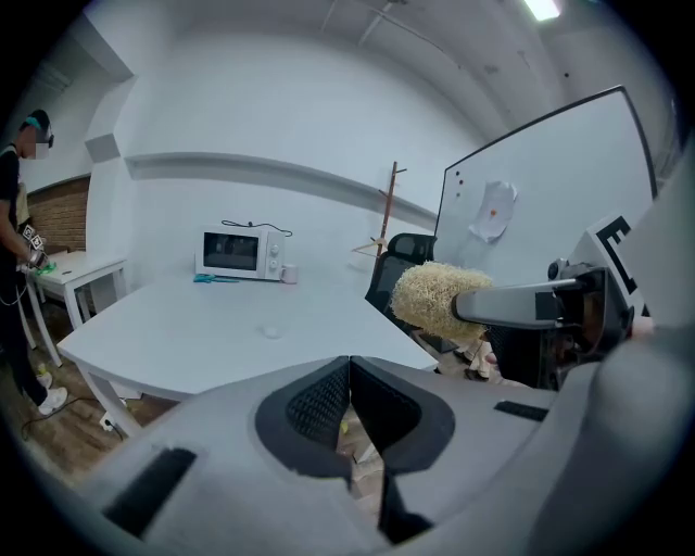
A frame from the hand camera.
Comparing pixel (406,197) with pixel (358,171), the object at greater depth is pixel (406,197).
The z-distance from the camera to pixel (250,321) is 43 centimetres.
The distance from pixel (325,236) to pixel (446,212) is 93 centimetres.
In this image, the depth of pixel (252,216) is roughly 107 centimetres.
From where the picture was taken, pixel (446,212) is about 99 centimetres away.
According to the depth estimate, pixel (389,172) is 121 centimetres from the camera.
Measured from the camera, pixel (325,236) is 131 centimetres away.
